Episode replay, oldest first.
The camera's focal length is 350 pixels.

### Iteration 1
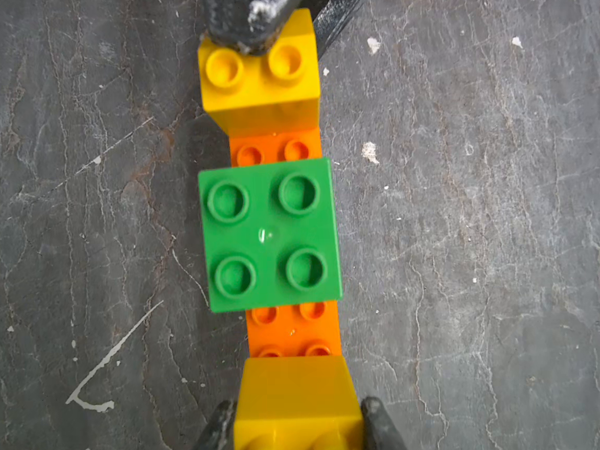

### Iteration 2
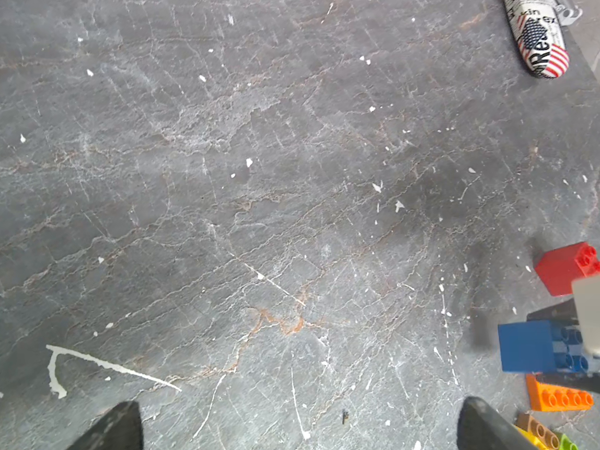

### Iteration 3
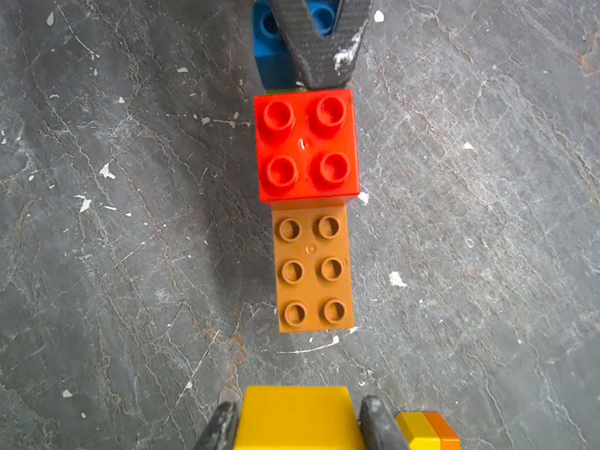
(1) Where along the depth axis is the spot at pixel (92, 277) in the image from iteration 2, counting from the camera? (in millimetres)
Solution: 189
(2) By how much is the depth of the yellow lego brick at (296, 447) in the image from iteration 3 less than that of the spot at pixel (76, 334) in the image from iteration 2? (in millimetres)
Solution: 97
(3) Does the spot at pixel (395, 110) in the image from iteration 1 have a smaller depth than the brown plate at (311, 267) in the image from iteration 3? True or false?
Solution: False
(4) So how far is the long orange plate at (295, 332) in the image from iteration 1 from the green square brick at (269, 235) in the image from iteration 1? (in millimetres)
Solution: 34
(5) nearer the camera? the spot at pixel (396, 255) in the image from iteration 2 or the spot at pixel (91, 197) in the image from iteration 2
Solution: spot at pixel (91, 197) in the image from iteration 2
